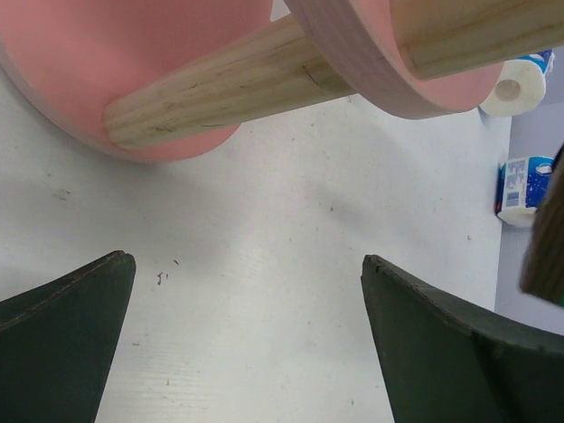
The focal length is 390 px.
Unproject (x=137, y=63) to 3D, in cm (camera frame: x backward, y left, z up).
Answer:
(-22.0, 8.3, 8.5)

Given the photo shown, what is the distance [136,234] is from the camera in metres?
0.247

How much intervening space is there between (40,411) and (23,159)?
161 mm

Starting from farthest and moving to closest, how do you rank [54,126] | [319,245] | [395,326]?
[319,245] → [54,126] → [395,326]

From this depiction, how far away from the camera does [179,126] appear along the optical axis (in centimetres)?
16.5

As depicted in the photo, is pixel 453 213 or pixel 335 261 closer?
pixel 335 261

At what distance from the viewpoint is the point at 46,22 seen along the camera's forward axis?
0.184m

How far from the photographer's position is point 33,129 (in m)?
0.204

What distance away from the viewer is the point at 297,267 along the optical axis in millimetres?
362

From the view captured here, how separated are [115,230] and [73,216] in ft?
0.087

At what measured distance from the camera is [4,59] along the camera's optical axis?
0.176 meters

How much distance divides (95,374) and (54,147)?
0.148m

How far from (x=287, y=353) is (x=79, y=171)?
23.5 cm

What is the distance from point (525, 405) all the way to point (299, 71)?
9.4 centimetres

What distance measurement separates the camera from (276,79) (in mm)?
121

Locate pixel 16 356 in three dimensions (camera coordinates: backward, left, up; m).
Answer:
(-0.076, 0.054, -0.030)

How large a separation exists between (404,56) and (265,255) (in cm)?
25.2

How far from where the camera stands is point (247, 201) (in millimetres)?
318

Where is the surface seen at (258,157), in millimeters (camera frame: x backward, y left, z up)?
(-329, 20, 45)

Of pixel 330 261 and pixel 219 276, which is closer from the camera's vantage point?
pixel 219 276

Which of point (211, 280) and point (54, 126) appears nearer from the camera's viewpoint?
point (54, 126)

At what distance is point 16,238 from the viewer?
0.197 m

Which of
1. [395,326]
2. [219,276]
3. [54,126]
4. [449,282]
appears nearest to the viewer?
[395,326]
